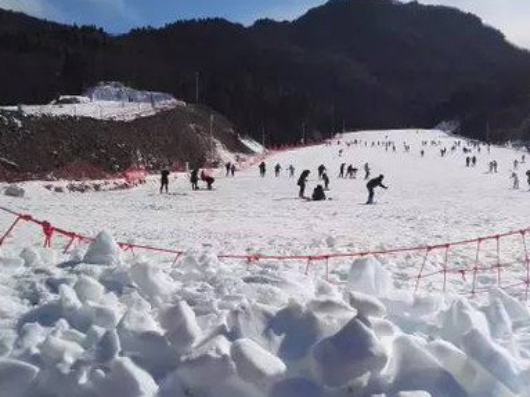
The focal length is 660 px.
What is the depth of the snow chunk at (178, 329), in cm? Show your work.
Opposite edges: (172, 304), (190, 349)
True span ~ 34.0 cm
Apparent span = sqrt((190 - 172)**2 + (349 - 304)**2) = 48 px
Depth = focal length * true span / apparent span = 660 * 34.0 / 48 = 467.5 cm
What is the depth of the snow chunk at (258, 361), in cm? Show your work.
Opposite edges: (232, 343), (282, 376)
True span ~ 37.8 cm
Apparent span = sqrt((282 - 232)**2 + (376 - 343)**2) = 60 px
Depth = focal length * true span / apparent span = 660 * 37.8 / 60 = 415.8 cm
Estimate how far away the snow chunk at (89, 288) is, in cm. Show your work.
Opposite edges: (73, 288), (104, 288)
True span ~ 27.3 cm
Apparent span = 104 - 73 = 31 px
Depth = focal length * true span / apparent span = 660 * 27.3 / 31 = 581.2 cm
